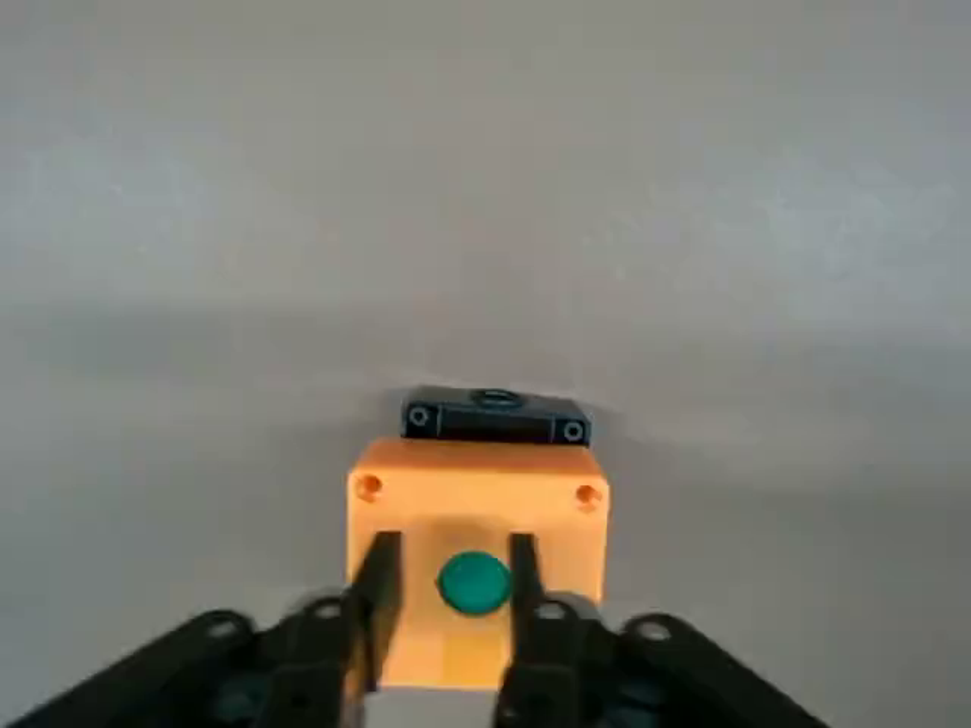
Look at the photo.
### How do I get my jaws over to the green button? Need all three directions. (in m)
0.004 to the right; 0.011 down; 0.013 forward

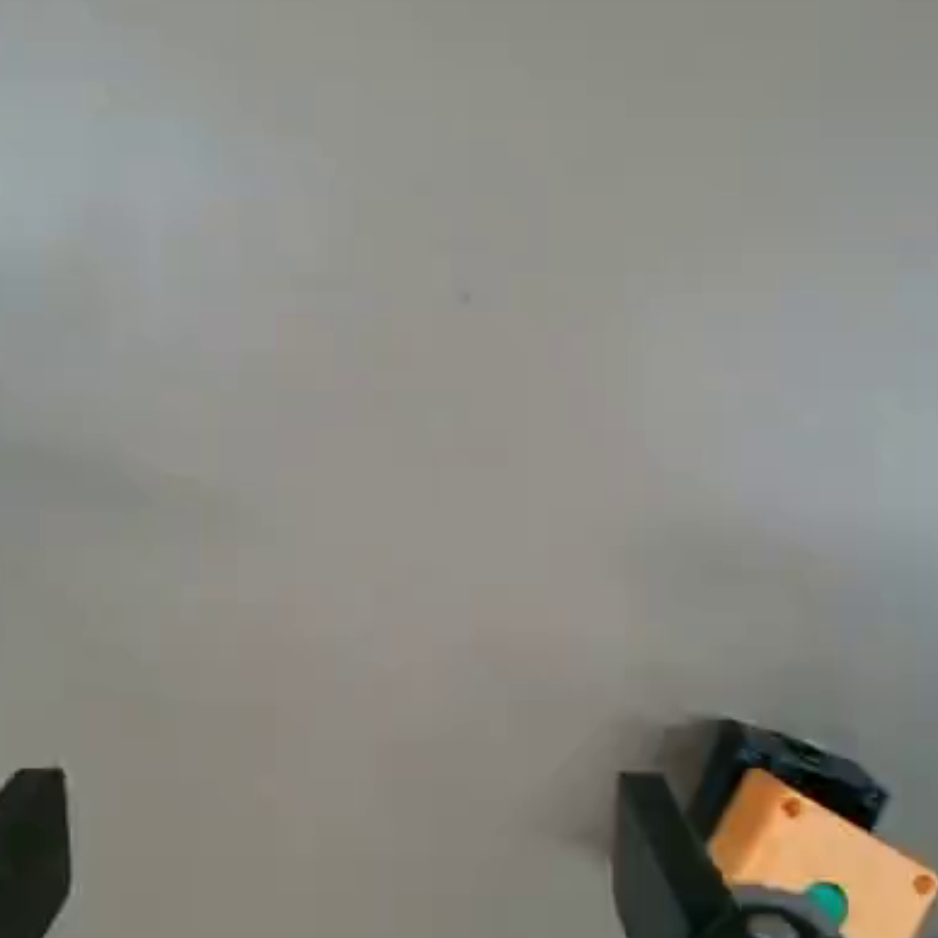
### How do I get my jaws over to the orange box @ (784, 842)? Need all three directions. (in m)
0.163 to the right; 0.125 down; 0.214 forward

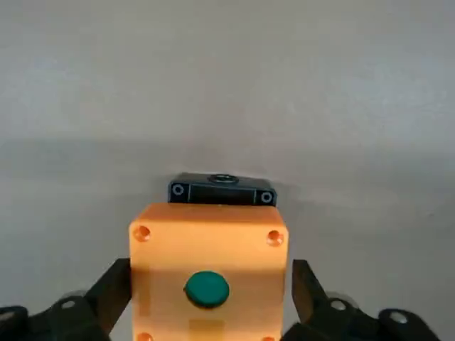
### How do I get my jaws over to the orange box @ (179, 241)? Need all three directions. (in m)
0.014 to the left; 0.022 up; 0.024 back

